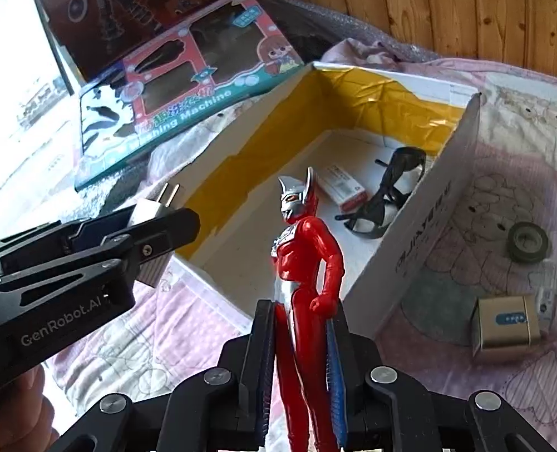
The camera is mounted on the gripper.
Looking at this photo, would you say the spot at 230,322 is nearer to the camera than the spot at 472,25? (yes/no)
yes

Looking at this photo, would you say the spot at 535,268 is nearer to the camera than the spot at 198,85? (yes/no)
yes

Looking at this photo, would you say the spot at 72,390 is nearer to the camera than the spot at 129,430? (yes/no)
no

Distance of the spot at 482,110 from the lens?
17.1 inches

How far is the spot at 129,430 from the spot at 482,110?
21.8 inches

